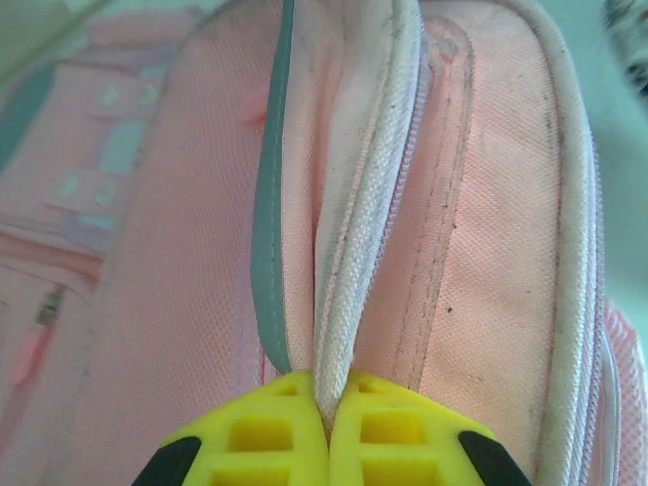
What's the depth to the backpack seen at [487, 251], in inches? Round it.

It's about 4 inches away.

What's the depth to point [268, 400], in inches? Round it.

It's about 3 inches away.

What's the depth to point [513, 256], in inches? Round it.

It's about 4 inches away.

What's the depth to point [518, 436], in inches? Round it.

It's about 3 inches away.

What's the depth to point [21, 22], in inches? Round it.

It's about 15 inches away.

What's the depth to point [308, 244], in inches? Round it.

It's about 4 inches away.

